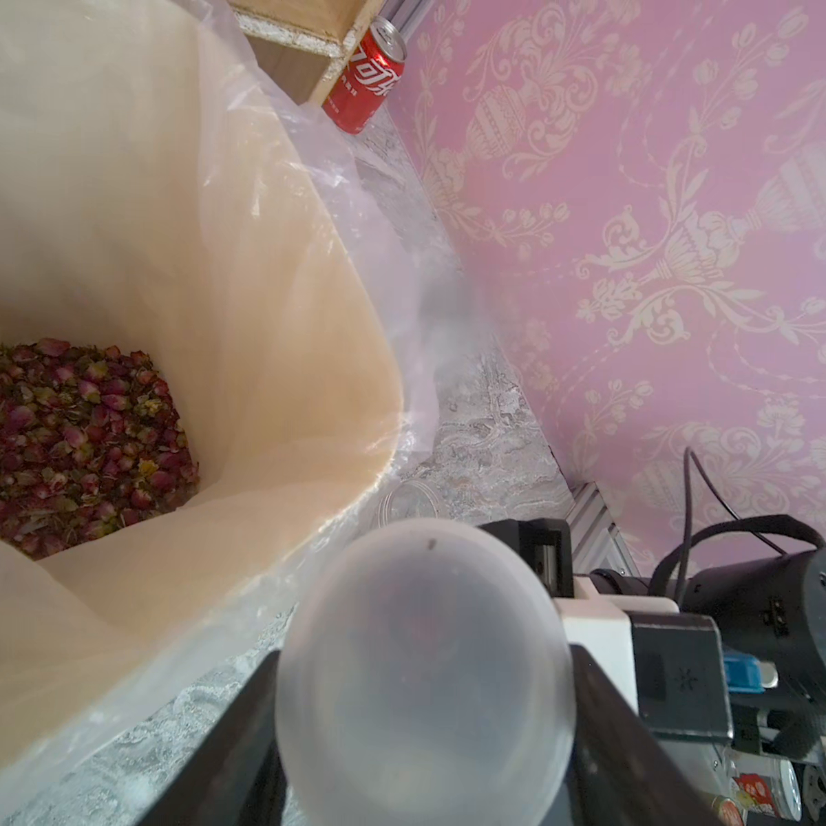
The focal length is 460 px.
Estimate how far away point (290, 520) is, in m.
0.155
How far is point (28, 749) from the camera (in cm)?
10.0
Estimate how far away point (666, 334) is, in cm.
62.5
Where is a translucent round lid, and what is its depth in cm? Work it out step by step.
Pixel: (477, 758)
Opposite edges: (278, 672), (570, 672)
Size in pixels = 570 - 278 = 292 px
True size ≈ 5.2 cm
Depth = focal length × true size / size in pixels = 460 × 5.2 / 292 = 8.2 cm
